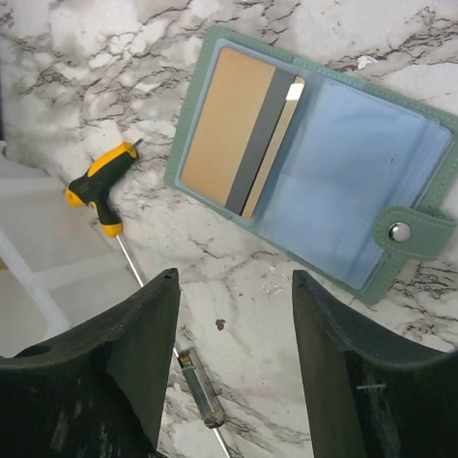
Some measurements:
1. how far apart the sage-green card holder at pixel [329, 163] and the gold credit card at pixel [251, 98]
The real-world distance between the sage-green card holder at pixel [329, 163] and the gold credit card at pixel [251, 98] is approximately 5.8 cm.
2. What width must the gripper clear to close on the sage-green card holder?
Edge to edge, the sage-green card holder spans 10.1 cm.
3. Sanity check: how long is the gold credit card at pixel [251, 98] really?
The span of the gold credit card at pixel [251, 98] along its longest direction is 8.4 cm.
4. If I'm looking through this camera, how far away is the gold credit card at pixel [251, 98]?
From where the picture was taken, the gold credit card at pixel [251, 98] is about 21.2 cm away.
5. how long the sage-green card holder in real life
The overall length of the sage-green card holder works out to 16.8 cm.
